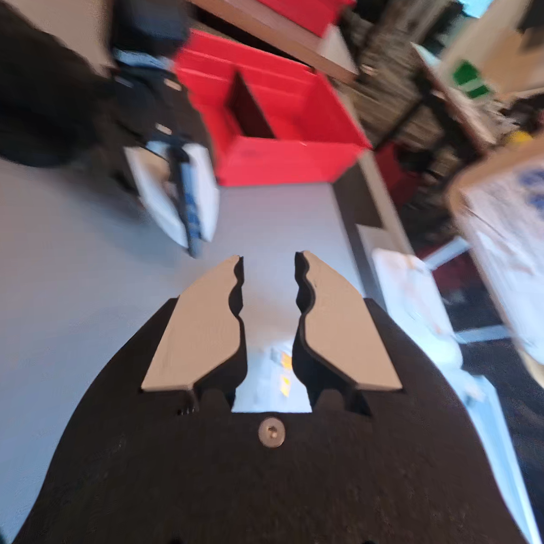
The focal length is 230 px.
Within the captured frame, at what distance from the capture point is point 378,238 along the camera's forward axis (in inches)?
19.83

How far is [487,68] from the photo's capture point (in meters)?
1.475

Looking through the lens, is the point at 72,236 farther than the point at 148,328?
Yes

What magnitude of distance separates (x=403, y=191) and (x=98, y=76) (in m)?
2.158

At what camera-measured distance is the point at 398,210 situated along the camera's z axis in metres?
2.056

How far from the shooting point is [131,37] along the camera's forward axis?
0.145m

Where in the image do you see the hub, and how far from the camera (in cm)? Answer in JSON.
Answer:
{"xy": [193, 218], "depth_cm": 21.3}

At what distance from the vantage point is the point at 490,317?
1803 millimetres

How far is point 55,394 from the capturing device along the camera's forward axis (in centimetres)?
20.3

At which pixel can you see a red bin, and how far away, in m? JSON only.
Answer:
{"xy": [279, 123], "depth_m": 0.520}

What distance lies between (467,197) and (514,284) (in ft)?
0.473

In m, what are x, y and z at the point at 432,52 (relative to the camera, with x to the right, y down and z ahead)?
(3.406, -4.650, 4.843)

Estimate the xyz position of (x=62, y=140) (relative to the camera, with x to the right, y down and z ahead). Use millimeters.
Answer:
(-258, -162, 281)

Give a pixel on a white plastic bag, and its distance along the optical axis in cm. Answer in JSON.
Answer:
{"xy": [412, 300], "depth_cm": 45.3}

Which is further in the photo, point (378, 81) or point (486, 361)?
point (378, 81)

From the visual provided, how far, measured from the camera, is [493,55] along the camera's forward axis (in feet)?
4.685

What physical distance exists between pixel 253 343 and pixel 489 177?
16.86 inches

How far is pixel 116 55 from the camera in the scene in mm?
177

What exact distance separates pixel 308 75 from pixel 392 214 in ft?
1.183

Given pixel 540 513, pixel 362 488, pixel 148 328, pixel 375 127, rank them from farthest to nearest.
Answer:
pixel 375 127 → pixel 540 513 → pixel 148 328 → pixel 362 488
